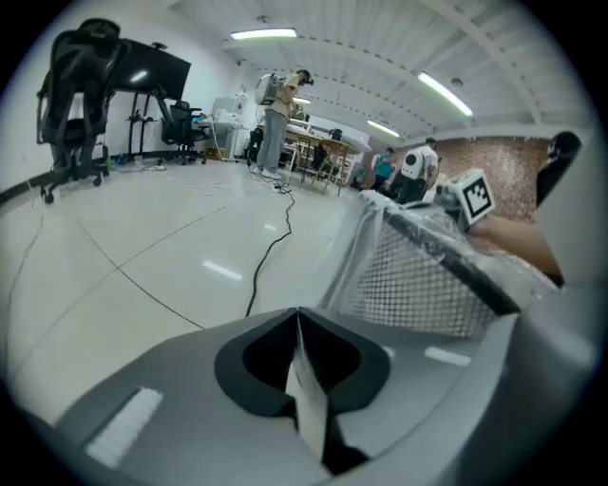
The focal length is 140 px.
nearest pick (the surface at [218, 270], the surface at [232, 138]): the surface at [218, 270]
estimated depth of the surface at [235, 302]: 11 inches
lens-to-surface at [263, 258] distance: 15 inches
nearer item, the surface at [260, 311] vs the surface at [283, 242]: the surface at [260, 311]
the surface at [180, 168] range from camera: 47 inches
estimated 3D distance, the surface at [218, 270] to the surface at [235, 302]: 4 inches
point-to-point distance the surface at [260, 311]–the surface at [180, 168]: 71 inches
